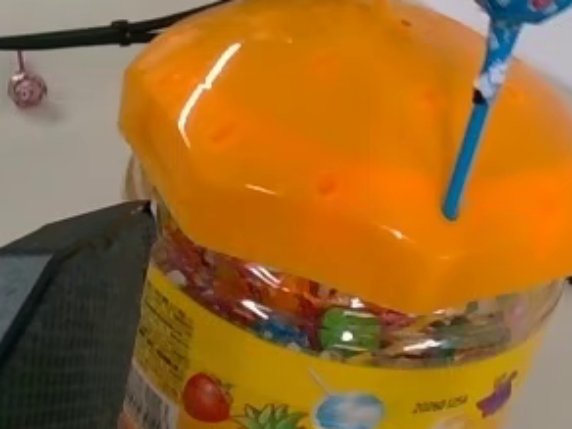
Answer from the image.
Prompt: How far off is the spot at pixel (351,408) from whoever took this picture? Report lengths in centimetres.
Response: 18.3 centimetres

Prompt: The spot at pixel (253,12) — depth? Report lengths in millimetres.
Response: 211 millimetres

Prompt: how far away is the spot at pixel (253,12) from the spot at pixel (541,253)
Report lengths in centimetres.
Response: 10.1 centimetres

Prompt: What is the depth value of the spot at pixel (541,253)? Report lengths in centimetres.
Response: 17.3 centimetres

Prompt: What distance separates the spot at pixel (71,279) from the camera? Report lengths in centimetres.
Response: 7.9 centimetres

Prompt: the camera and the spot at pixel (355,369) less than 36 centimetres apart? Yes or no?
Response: Yes

